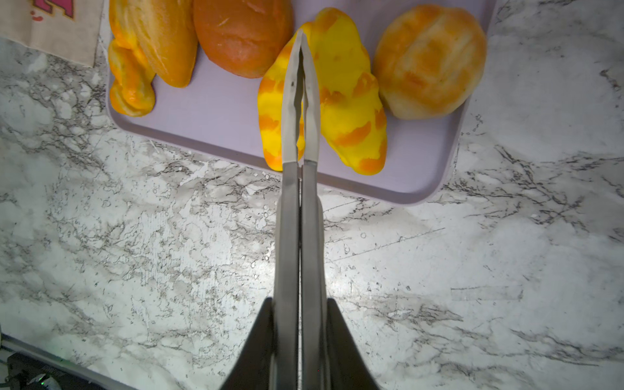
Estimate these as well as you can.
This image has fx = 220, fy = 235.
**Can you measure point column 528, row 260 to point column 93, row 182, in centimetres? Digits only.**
50.5

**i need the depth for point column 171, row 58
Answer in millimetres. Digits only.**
210

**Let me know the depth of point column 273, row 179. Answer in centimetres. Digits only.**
24.1

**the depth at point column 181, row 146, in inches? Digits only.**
9.6

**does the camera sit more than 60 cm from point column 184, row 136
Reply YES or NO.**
NO

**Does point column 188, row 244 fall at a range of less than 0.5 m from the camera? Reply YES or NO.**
YES

